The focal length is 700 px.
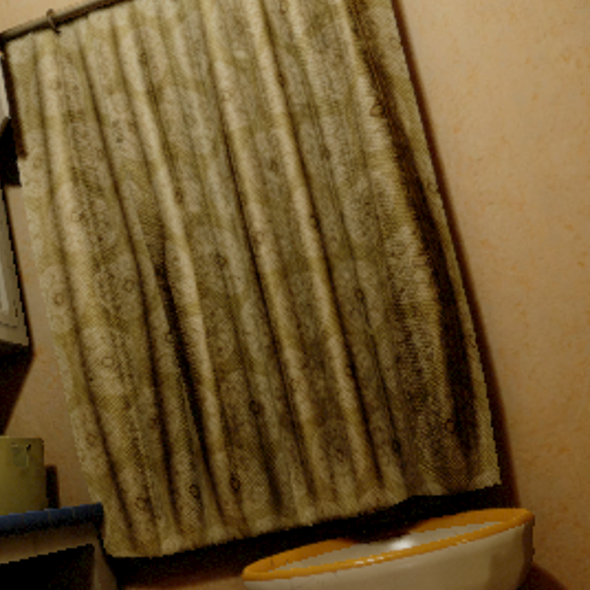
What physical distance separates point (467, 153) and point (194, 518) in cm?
133

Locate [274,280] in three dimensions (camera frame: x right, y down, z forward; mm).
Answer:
(-58, -25, 2072)

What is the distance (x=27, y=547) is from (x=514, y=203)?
1613mm

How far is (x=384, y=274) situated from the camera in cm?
196

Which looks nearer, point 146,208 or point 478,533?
point 478,533

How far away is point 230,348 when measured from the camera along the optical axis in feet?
6.76

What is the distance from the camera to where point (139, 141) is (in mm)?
2247

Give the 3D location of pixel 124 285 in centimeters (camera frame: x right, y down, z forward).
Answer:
(-53, -1, 225)

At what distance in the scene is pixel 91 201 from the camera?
231 centimetres

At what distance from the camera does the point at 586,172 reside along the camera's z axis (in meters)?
2.04

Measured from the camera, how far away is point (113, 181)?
2344 millimetres

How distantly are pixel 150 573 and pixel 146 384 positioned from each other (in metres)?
0.59

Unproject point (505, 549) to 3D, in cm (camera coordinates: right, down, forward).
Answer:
(43, 52, 135)

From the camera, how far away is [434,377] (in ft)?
6.18

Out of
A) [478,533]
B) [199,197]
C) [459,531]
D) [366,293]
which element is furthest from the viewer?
[199,197]

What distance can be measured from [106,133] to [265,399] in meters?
1.01

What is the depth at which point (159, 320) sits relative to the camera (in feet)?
7.19

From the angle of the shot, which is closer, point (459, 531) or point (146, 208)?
point (459, 531)

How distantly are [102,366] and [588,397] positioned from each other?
142 cm

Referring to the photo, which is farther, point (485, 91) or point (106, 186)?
point (106, 186)

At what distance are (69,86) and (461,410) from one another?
1590 millimetres

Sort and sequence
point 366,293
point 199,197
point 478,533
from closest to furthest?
point 478,533 < point 366,293 < point 199,197

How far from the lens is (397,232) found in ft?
6.48
